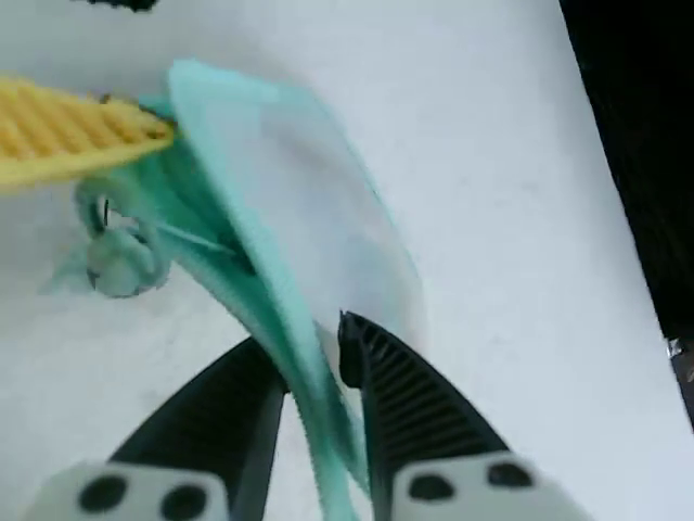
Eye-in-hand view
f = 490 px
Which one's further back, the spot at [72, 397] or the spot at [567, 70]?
the spot at [567, 70]
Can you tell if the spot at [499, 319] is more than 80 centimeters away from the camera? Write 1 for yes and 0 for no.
0
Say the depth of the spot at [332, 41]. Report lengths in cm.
approximately 32.0 centimeters
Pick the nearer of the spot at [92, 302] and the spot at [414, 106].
the spot at [92, 302]
